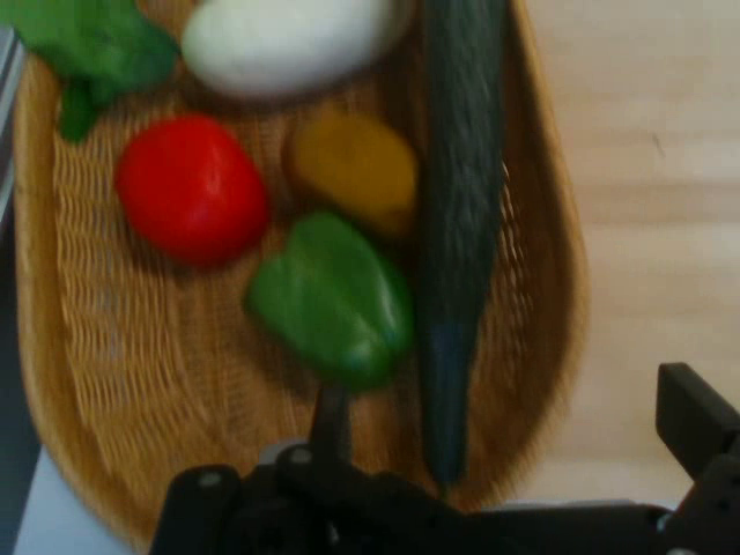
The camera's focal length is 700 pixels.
Find the true width of the tomato. Measure in centimeters. Just the number.
6.6
What's the camera's distance to the white vegetable in centimeters? Just the number.
36.4
Distance, the white vegetable at pixel column 252, row 49 to the tomato at pixel column 191, row 190 in centimeters? Just the number.
8.4
